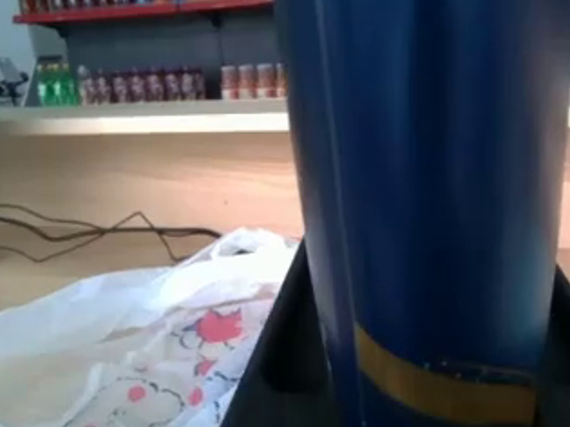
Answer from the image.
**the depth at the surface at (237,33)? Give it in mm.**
Close to 2414 millimetres.

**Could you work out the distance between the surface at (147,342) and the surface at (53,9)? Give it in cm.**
I'd say 225.5 centimetres.

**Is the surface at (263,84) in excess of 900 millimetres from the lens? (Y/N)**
Y.

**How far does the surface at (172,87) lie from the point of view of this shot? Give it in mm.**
2392 millimetres, roughly.

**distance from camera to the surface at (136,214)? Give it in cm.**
About 86.0 centimetres from the camera.

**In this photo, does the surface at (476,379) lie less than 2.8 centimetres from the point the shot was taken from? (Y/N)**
N.

